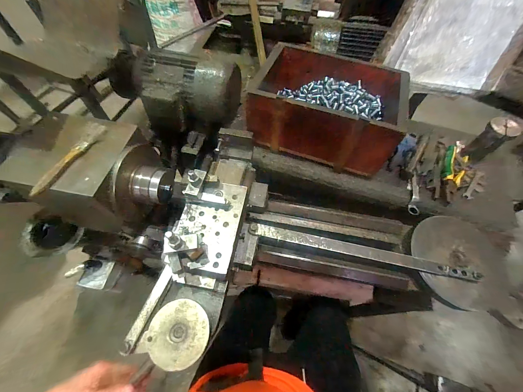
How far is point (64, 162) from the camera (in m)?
0.370
